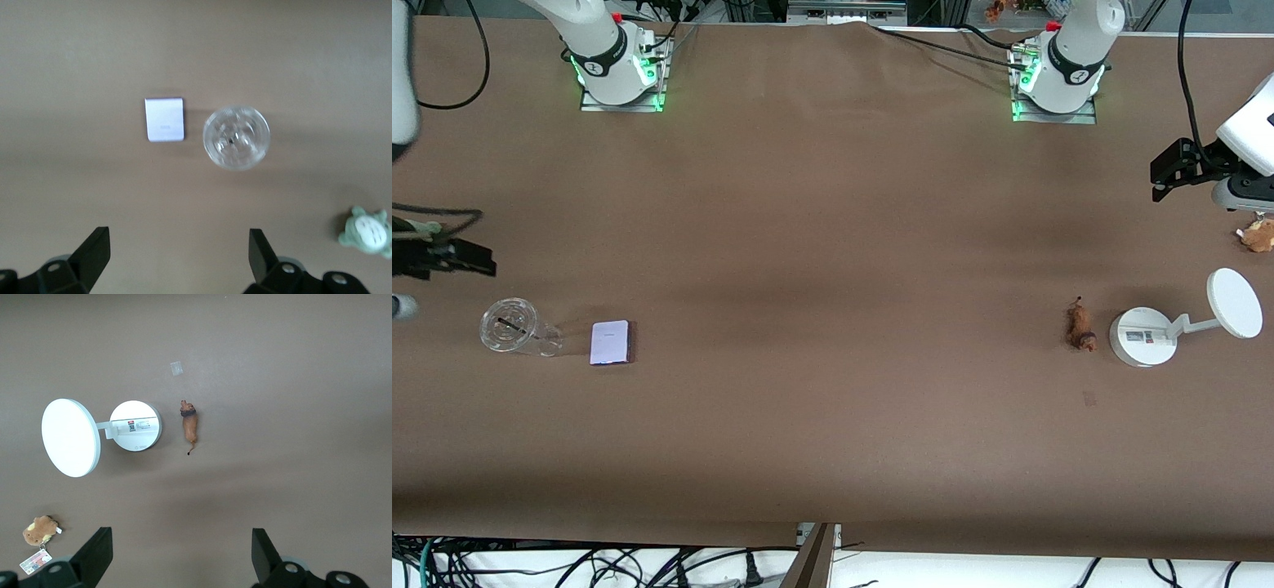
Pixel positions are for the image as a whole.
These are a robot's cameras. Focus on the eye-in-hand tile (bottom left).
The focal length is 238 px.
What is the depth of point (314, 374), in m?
0.541
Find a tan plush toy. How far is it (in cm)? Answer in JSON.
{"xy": [40, 530], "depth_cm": 60.3}
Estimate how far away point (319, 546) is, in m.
0.593
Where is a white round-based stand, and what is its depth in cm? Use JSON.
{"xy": [136, 425], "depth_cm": 55.4}
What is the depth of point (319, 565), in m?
0.600
